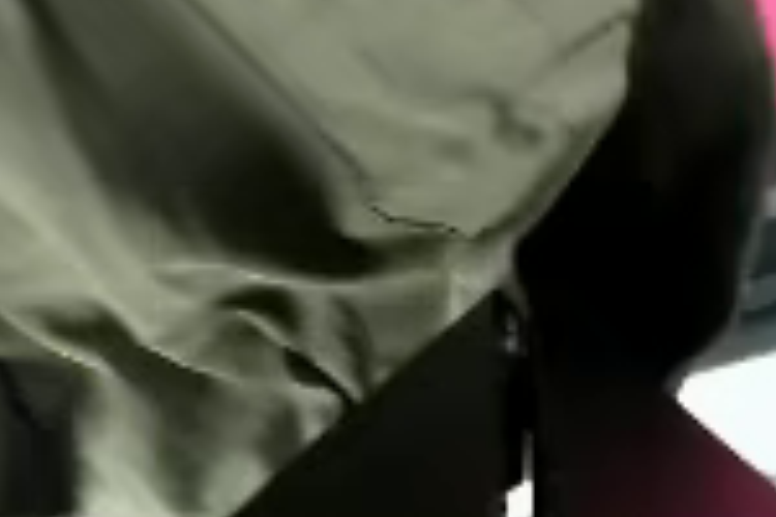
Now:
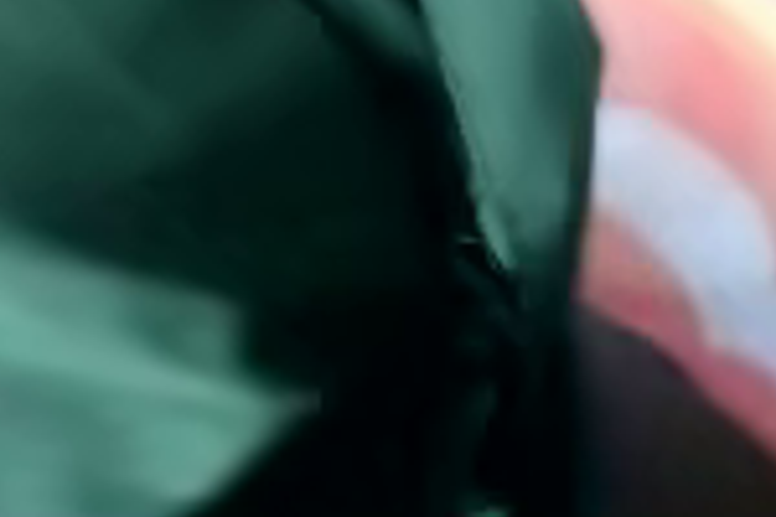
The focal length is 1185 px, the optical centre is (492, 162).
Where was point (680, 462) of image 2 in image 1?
on the gripper
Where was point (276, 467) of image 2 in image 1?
on the gripper
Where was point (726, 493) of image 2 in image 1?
on the gripper
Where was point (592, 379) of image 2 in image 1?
on the gripper
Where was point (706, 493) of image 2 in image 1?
on the gripper
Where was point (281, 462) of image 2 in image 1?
on the gripper
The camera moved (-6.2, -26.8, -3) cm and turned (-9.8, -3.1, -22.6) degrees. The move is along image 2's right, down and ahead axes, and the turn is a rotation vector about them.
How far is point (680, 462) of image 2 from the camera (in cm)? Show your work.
Match in image 1: it moves with the camera, so can't triangulate
Estimated depth ≈ 11.1 cm
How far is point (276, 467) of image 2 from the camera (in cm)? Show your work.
Match in image 1: it moves with the camera, so can't triangulate
Estimated depth ≈ 10.8 cm
